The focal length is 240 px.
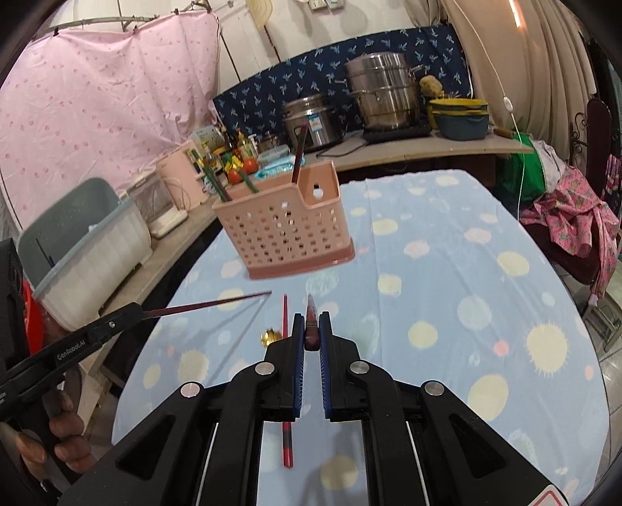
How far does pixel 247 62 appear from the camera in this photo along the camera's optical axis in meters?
1.05

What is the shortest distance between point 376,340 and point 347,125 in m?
1.26

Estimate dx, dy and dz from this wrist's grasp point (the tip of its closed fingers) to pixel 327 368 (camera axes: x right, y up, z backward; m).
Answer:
(0.004, 0.000, 0.052)

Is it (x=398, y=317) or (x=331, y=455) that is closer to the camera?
(x=331, y=455)

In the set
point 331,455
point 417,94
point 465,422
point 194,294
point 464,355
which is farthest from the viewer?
point 417,94

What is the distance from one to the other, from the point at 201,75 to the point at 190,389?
155.4 centimetres

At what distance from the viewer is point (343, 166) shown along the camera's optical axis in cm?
72.9

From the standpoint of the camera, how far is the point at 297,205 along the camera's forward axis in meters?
0.32

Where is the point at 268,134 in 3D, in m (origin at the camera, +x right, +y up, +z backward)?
(-0.242, 0.706, -1.189)

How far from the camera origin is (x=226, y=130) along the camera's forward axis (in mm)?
1146

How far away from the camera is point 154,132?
80.0 cm

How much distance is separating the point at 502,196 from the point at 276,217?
944 mm

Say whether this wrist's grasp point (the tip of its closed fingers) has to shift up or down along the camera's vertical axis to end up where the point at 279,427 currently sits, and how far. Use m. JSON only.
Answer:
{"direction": "down", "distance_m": 0.131}

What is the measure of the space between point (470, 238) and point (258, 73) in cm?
134.1

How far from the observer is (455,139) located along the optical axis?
677mm

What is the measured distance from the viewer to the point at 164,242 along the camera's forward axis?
63.8cm

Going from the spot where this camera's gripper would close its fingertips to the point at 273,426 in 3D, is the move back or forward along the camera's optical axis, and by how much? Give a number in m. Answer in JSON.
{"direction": "forward", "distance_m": 0.075}

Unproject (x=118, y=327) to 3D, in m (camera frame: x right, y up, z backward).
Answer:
(-0.165, -0.056, -0.150)

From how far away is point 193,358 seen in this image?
11.95 inches

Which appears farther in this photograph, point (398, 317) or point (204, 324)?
point (204, 324)

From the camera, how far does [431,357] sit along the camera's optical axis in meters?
0.21

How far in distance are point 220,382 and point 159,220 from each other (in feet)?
2.18

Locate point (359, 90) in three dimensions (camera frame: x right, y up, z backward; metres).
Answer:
(0.179, 0.661, -0.748)

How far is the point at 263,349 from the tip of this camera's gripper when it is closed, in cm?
18.9

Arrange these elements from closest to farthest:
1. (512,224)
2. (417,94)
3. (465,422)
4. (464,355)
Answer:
(465,422)
(464,355)
(512,224)
(417,94)

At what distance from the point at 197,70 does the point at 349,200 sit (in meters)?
1.25

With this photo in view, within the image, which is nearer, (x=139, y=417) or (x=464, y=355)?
(x=464, y=355)
